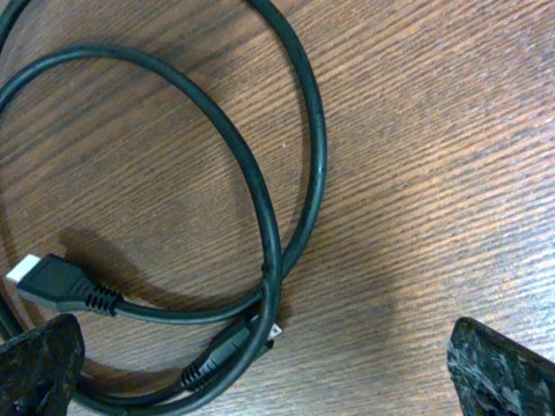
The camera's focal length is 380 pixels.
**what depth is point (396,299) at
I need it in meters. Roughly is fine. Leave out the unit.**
0.13

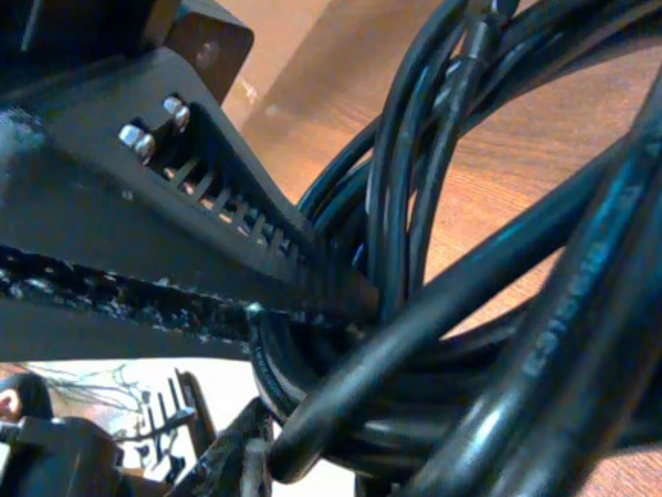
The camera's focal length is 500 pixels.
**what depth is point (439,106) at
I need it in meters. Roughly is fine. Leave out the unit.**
0.12

